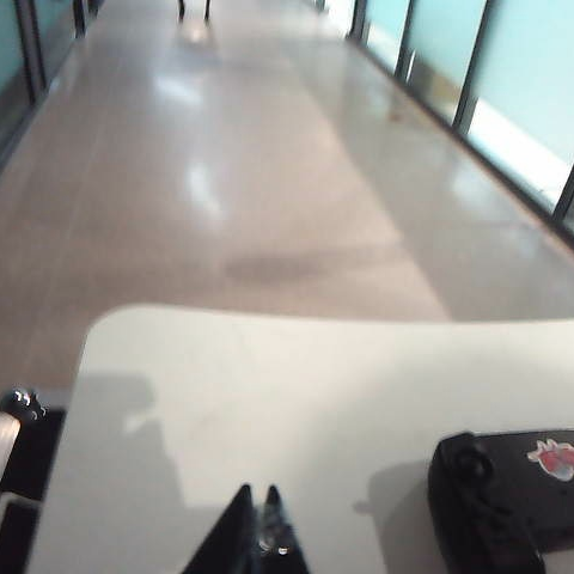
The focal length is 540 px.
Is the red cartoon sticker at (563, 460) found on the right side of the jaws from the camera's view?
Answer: yes
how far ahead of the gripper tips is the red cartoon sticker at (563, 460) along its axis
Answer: Looks like 22.1 centimetres.
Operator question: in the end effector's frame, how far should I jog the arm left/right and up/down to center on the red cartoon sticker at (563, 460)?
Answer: It's 19.1 centimetres right and 22.1 centimetres down in the gripper's frame.
